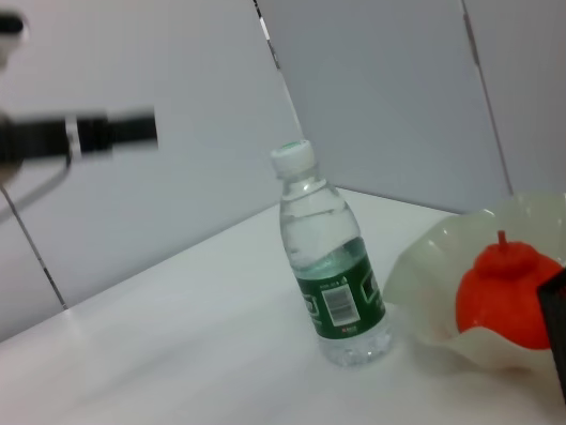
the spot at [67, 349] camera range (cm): 74.3
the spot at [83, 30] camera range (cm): 83.0
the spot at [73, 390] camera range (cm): 64.5
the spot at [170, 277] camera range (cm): 84.2
